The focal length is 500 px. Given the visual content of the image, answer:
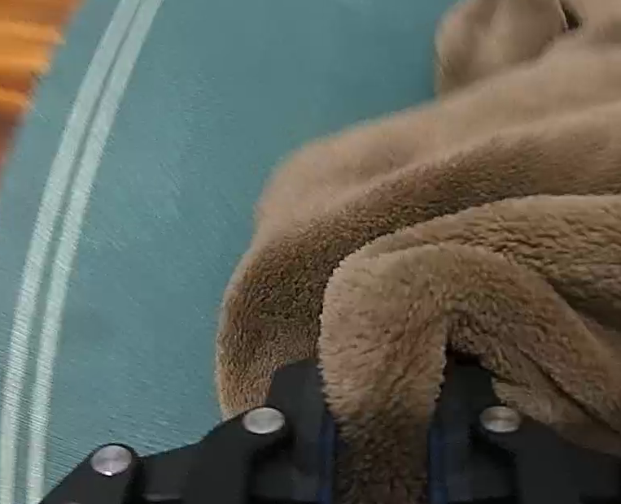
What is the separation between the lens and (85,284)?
176mm

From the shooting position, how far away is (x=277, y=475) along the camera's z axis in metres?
0.074

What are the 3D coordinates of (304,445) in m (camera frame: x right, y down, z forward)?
(-0.002, 0.032, 0.079)

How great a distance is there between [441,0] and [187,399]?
0.266 meters

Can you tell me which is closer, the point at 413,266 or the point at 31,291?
the point at 413,266

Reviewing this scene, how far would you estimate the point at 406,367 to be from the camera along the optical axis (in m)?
0.088

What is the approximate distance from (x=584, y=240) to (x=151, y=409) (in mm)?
146

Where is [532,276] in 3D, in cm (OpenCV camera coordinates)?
(4.2, 0.5, 8.9)

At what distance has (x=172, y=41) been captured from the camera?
224mm

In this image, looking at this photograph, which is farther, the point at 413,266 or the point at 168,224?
the point at 168,224

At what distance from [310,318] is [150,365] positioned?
0.244 ft

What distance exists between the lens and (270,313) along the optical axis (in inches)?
5.20

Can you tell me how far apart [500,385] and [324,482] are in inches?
1.67

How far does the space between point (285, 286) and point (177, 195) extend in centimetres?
8.8

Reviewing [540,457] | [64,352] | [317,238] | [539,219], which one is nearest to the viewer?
[540,457]

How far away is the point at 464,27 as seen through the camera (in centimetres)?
21.6

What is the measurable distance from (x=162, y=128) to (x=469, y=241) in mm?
155

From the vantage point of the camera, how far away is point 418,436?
8.7 cm

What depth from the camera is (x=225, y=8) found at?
23.8 centimetres

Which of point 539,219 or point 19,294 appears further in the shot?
point 19,294

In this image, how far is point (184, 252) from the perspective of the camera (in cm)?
18.9

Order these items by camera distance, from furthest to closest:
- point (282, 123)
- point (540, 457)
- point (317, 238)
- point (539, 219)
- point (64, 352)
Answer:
point (282, 123) → point (64, 352) → point (317, 238) → point (539, 219) → point (540, 457)

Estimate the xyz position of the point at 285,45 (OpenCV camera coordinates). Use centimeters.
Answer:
(-1.5, -10.2, 23.7)
